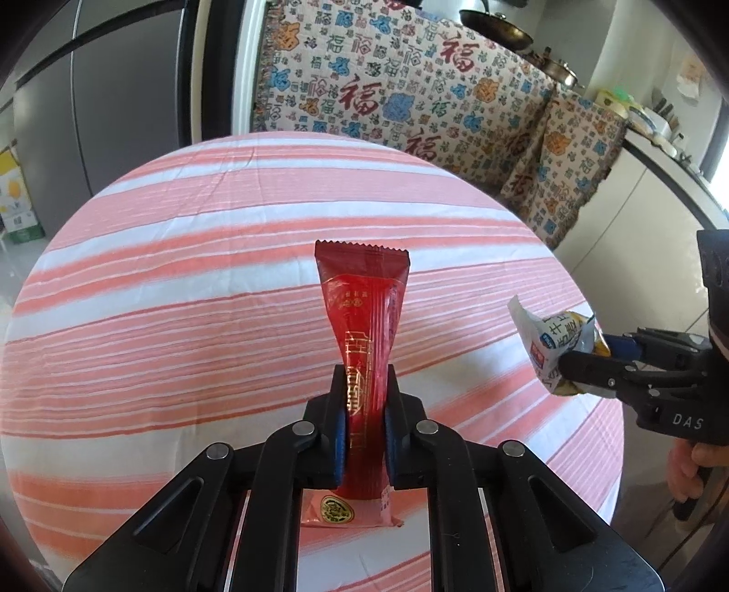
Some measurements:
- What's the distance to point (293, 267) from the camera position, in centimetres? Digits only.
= 20.7
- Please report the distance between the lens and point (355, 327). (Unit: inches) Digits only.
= 4.1
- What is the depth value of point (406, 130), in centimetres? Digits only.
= 74.2
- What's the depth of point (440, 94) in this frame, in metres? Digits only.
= 0.644
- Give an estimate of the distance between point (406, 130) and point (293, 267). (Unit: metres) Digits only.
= 0.760
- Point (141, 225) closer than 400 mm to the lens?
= yes
